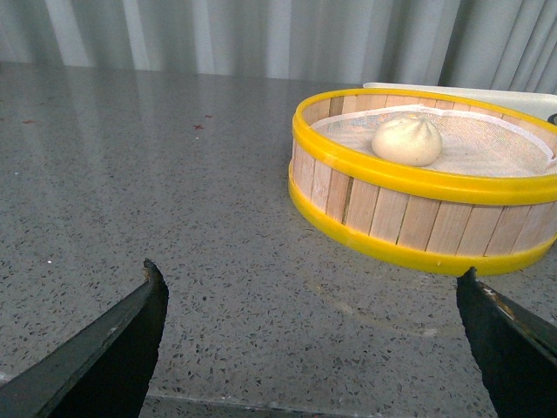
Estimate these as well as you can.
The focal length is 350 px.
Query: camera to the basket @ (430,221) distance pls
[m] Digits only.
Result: 0.206
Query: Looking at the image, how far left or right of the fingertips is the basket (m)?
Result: right: 0.082
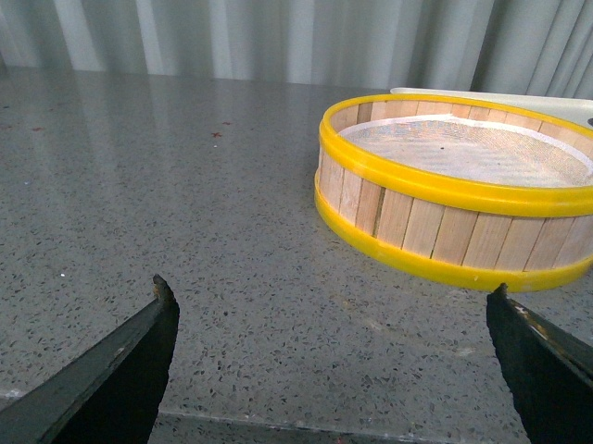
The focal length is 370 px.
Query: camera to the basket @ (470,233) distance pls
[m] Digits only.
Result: 0.205
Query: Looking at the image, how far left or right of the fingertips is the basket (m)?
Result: right: 0.088
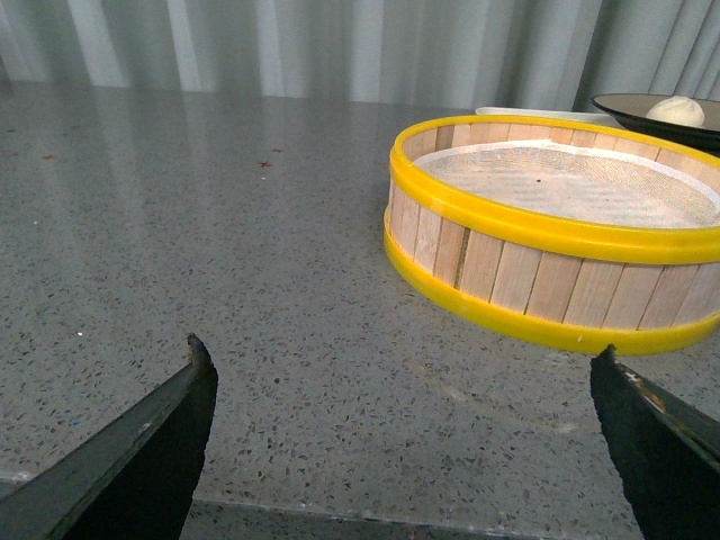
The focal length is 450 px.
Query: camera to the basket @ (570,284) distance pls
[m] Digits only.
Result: 0.206
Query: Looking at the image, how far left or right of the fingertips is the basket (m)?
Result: right: 0.089
